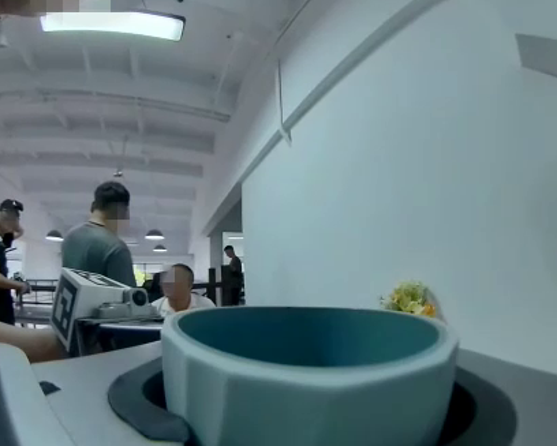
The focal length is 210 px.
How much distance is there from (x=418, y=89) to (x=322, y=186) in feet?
2.039

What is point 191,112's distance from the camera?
103.25 inches

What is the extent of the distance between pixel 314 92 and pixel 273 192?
75.7 cm

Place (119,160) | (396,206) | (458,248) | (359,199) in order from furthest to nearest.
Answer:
(119,160)
(359,199)
(396,206)
(458,248)

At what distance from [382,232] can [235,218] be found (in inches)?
121.29

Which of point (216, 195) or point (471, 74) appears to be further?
point (216, 195)

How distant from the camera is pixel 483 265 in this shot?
38.8 cm

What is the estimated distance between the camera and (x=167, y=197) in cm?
514.1

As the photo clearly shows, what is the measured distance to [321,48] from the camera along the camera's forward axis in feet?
3.353

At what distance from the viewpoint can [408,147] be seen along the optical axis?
623mm

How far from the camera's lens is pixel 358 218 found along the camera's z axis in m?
0.821

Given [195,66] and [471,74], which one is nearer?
[471,74]

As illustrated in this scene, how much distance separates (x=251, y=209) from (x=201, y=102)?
5.775 feet

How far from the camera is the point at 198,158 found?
4.486 m

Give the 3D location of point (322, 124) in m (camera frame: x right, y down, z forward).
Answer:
(0.238, -0.553, 1.074)

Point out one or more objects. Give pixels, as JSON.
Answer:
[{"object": "cup", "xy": [303, 404]}]

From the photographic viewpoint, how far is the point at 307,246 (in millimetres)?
1134

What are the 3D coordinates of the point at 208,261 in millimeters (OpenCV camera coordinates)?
(-1449, 774, 4145)
